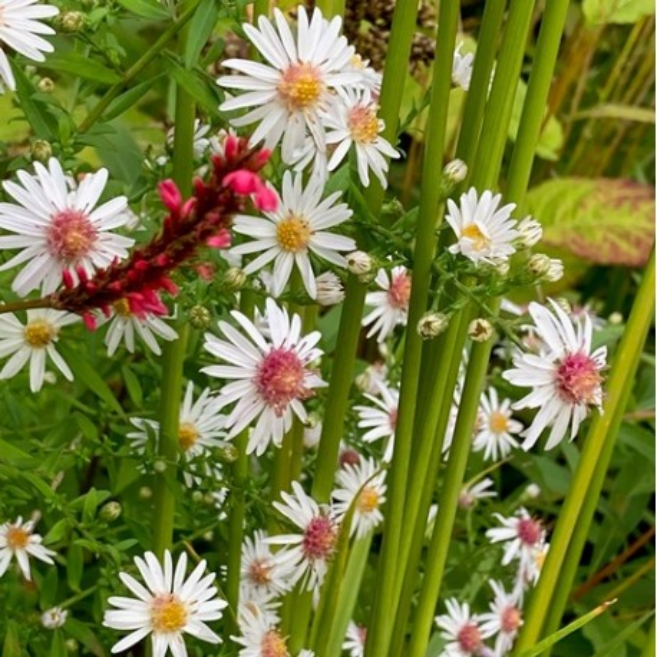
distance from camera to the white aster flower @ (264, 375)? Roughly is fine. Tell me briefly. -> Approximately 23 cm.
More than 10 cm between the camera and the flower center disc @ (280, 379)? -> Yes.
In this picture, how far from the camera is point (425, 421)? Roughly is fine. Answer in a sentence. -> It's roughly 24 cm from the lens.
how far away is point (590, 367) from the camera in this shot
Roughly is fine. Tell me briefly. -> About 23 cm from the camera.
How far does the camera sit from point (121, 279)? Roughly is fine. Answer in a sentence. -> I'd estimate 18 cm.
